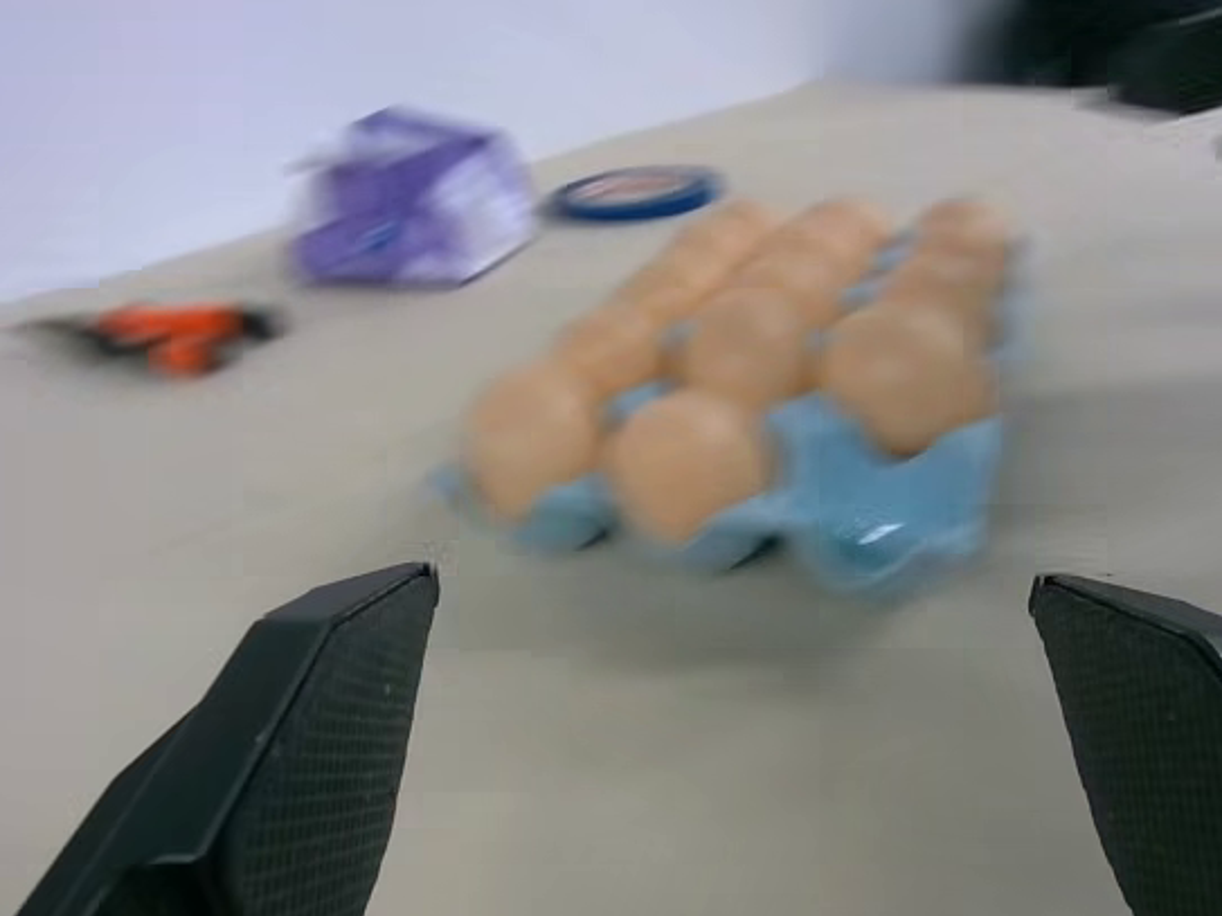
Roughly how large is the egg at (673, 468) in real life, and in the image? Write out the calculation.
True size ≈ 3.7 cm
Edge pixels: (619, 504), (753, 417)
Size in pixels = √((753 − 619)² + (504 − 417)²) = 160 px
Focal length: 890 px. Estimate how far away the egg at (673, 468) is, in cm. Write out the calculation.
Depth = focal length × true size ÷ size in pixels = 890 × 3.7 ÷ 160 = 20.6 cm
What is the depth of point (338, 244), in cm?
50.5
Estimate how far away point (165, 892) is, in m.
0.056
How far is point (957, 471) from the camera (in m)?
0.210
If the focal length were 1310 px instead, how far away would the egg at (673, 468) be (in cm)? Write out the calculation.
Depth = focal length × true size ÷ size in pixels = 1310 × 3.7 ÷ 160 = 30.3 cm
